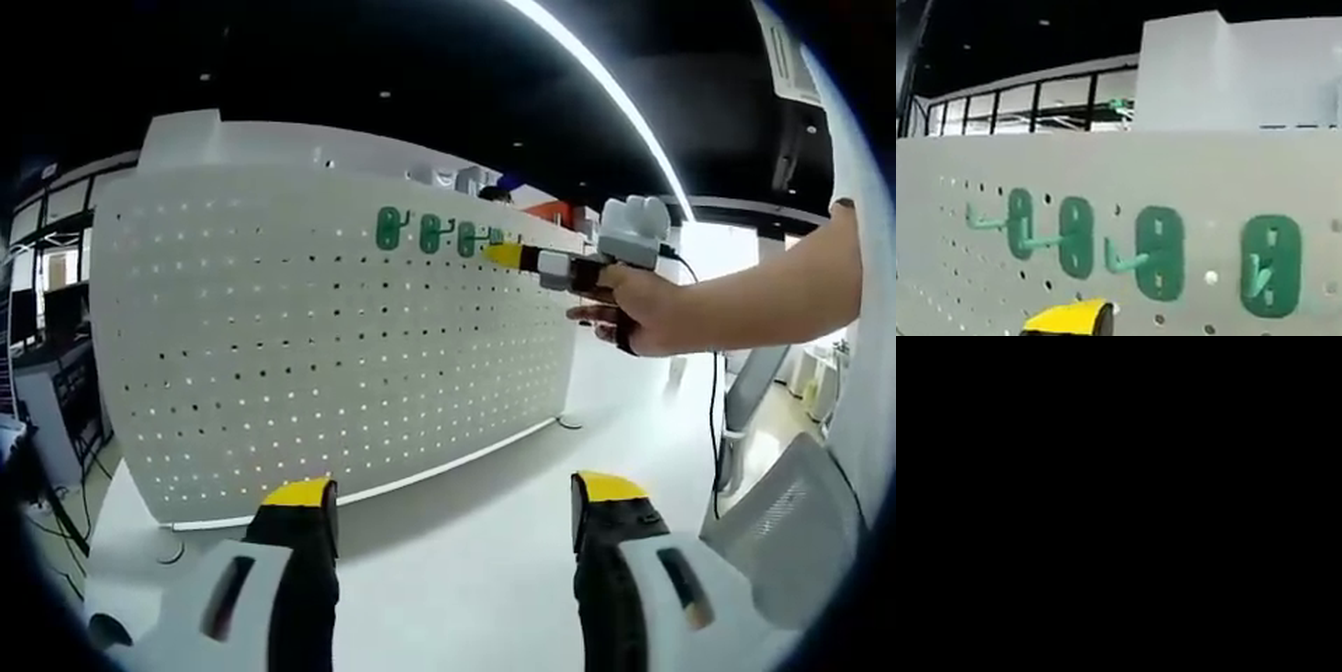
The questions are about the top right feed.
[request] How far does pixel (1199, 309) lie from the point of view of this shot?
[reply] I'd say 5.7 inches.
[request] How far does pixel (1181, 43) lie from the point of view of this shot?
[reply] I'd say 109.0 inches.
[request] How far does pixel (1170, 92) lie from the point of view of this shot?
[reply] I'd say 108.9 inches.
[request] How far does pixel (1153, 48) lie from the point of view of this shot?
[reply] I'd say 114.7 inches.
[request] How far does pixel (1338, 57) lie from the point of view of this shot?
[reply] I'd say 67.4 inches.
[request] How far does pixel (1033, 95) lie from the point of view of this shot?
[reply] I'd say 180.3 inches.
